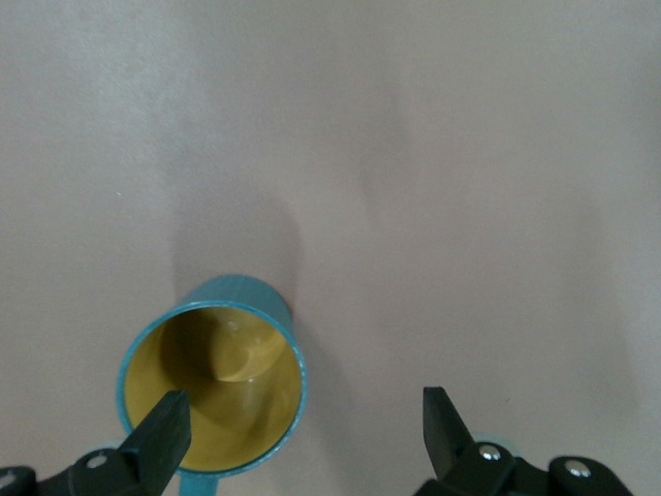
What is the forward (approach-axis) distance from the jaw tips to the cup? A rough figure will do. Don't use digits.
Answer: Ten centimetres
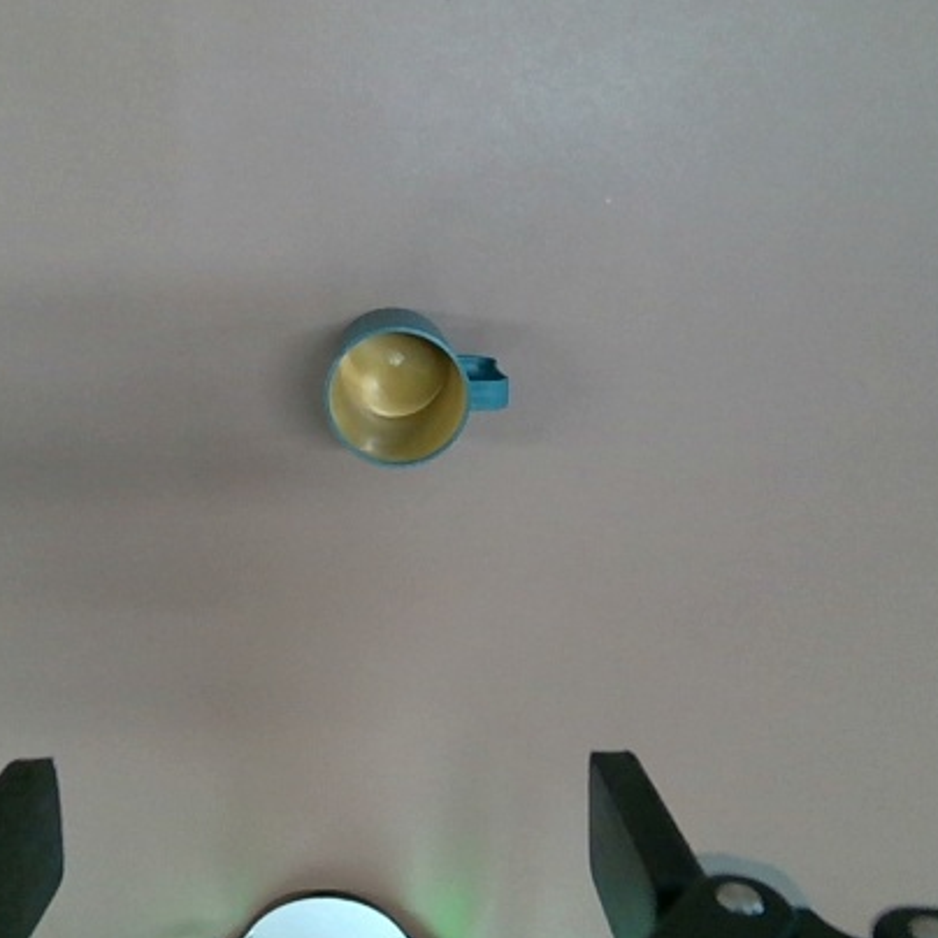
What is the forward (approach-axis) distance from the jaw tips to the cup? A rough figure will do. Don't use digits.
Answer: Forty-three centimetres
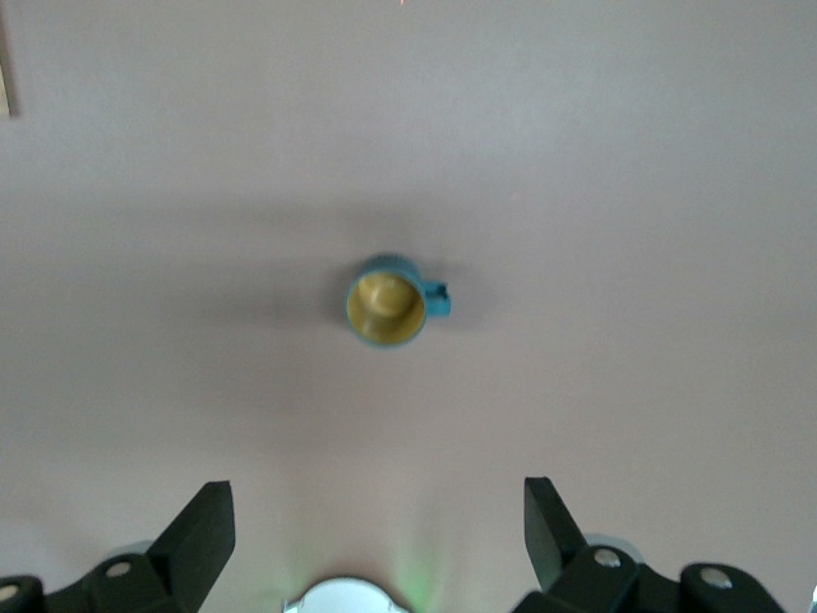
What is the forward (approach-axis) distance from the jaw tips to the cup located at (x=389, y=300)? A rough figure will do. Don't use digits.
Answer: Forty-one centimetres
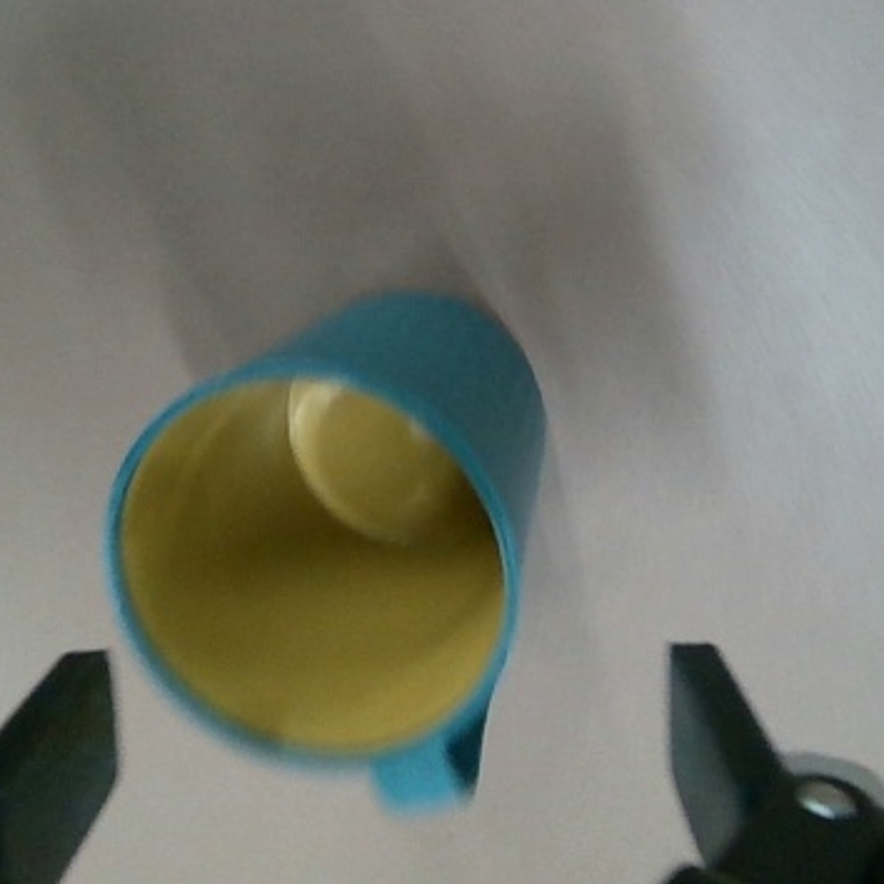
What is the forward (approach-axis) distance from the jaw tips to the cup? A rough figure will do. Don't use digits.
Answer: Ten centimetres
